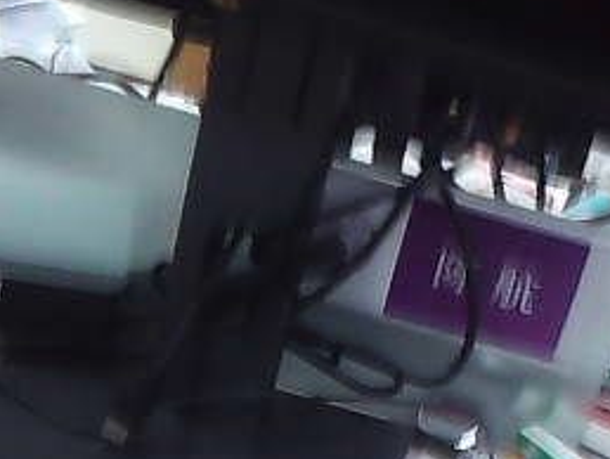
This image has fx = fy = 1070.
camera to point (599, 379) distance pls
66.4 centimetres
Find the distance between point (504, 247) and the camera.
63.9 centimetres
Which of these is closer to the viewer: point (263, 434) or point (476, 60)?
point (476, 60)
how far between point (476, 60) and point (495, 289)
23.1 centimetres
